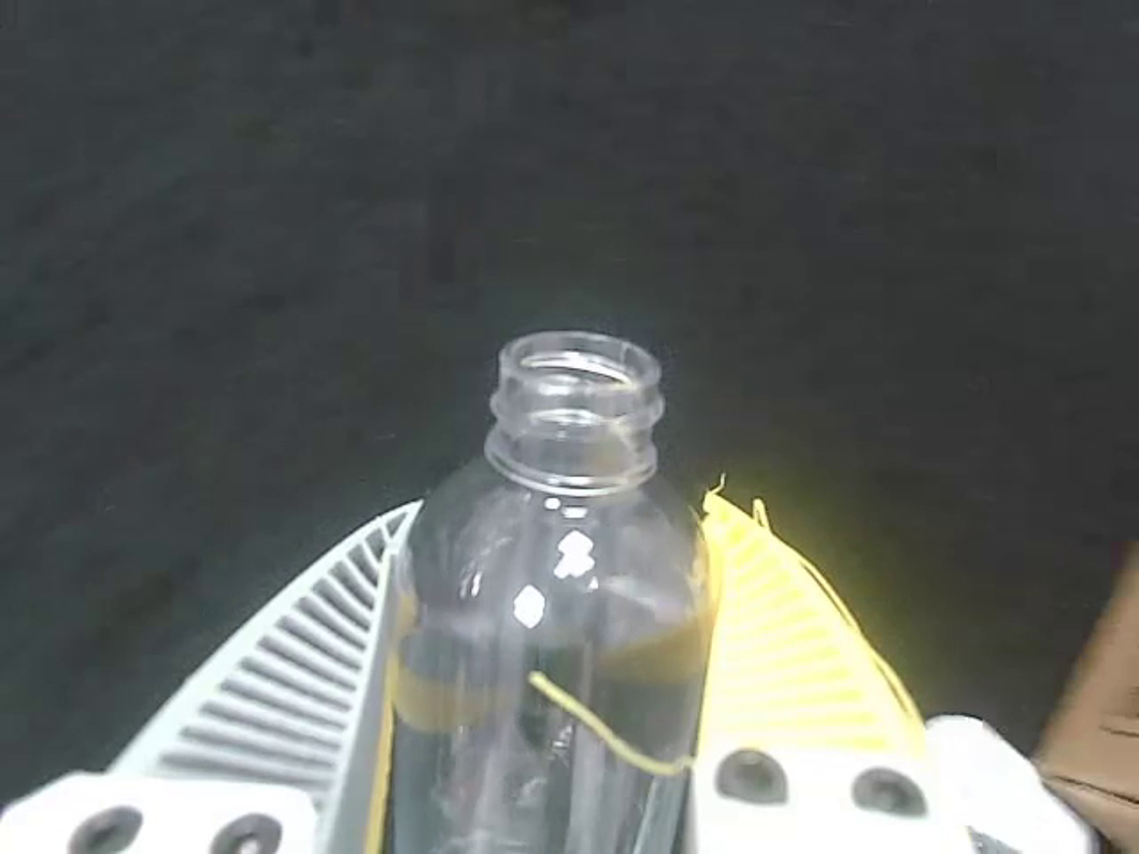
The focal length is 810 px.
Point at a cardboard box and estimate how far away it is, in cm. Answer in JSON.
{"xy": [1090, 748], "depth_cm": 20.3}
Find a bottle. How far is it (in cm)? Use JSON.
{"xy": [552, 564], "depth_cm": 10.0}
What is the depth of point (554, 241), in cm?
20.7
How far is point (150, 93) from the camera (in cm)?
19.4
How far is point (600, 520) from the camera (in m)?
0.104
